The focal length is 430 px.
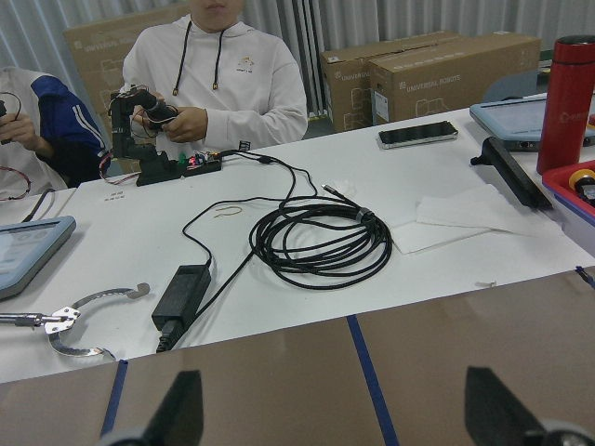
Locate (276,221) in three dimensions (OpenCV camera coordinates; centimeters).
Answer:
(-4.0, -0.2, 75.4)

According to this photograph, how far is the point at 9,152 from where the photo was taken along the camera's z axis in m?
1.251

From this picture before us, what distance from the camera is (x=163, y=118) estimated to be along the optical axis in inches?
43.93

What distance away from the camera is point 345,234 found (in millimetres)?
696

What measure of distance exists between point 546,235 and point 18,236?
0.906 meters

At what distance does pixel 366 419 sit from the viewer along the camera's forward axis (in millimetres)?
351

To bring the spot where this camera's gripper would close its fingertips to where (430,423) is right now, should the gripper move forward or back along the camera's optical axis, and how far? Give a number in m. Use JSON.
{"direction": "forward", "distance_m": 0.180}

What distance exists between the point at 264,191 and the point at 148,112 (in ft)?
1.412

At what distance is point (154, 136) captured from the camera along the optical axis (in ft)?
3.732

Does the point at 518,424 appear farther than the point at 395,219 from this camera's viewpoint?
No

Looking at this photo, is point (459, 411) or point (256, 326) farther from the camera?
point (256, 326)

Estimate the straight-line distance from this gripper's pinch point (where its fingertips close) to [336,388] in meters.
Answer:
0.238

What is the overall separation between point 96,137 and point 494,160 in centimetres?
117.7

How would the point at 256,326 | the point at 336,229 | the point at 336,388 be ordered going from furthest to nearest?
1. the point at 336,229
2. the point at 256,326
3. the point at 336,388

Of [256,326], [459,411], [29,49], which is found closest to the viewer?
[459,411]

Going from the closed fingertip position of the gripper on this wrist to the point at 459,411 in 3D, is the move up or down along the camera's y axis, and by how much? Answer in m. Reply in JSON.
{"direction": "down", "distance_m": 0.093}

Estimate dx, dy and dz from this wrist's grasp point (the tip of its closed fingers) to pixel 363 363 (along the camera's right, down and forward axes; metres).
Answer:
(0.047, 0.072, 0.237)

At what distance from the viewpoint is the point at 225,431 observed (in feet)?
1.189

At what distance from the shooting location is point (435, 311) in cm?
43.5

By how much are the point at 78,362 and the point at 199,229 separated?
12.04 inches

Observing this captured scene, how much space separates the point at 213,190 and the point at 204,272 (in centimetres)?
31.6

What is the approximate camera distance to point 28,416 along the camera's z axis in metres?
0.404

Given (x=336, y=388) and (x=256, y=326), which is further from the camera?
(x=256, y=326)

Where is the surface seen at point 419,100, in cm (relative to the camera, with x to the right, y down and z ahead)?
(68.8, -70.0, 247.4)

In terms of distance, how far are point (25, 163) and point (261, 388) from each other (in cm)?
122.8

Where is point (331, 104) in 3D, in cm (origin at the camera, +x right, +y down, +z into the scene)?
(21.5, -79.8, 290.9)

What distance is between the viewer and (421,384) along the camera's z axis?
370 mm
